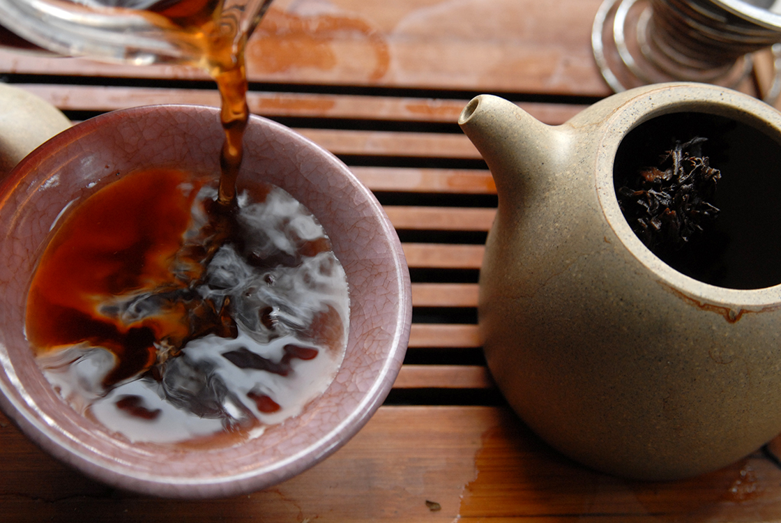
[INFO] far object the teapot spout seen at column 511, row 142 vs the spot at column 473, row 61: The spot at column 473, row 61.
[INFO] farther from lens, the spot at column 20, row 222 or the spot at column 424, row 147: The spot at column 424, row 147.
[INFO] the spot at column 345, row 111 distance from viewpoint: 23.0 cm.
